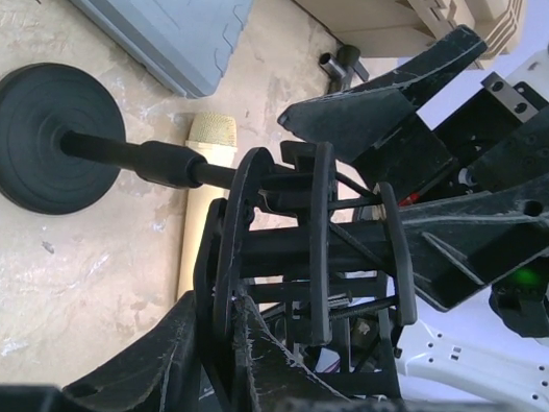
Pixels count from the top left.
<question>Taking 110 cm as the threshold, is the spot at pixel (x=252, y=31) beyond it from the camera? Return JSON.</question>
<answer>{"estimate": false}</answer>
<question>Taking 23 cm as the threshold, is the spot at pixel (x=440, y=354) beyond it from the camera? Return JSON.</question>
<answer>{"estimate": true}</answer>
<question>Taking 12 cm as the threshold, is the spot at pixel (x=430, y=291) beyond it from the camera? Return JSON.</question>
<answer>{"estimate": true}</answer>
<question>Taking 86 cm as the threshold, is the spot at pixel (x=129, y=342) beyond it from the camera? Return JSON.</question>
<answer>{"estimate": false}</answer>
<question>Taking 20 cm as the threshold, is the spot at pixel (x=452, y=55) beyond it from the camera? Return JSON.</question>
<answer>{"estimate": true}</answer>
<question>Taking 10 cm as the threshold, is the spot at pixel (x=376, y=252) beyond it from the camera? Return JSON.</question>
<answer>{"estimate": true}</answer>
